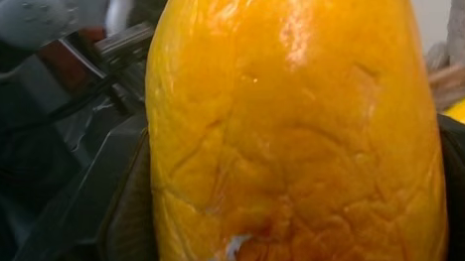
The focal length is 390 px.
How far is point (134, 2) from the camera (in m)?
0.233
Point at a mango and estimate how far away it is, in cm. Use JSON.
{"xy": [299, 107], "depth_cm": 5.7}
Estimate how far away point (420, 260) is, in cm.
6.0
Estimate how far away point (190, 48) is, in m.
0.062
